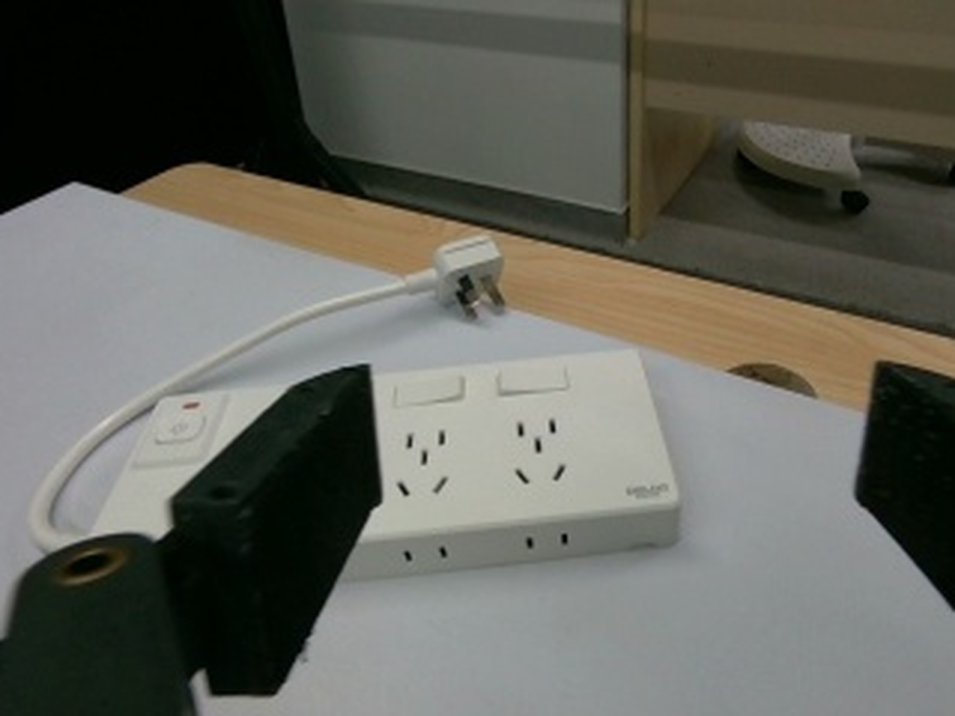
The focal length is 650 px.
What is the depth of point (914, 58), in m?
1.07
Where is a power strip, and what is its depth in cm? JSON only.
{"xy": [526, 469], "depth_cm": 24.0}
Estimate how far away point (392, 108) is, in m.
1.61
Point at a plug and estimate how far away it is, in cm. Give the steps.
Pixel: (464, 261)
Opposite edges: (466, 241), (474, 315)
Span in pixels = √((474 - 466)² + (315 - 241)²) = 74 px
Actual span ≈ 3.9 cm
Distance = focal length · actual span / span in pixels = 650 · 3.9 / 74 = 34.3 cm
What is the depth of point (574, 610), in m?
0.22
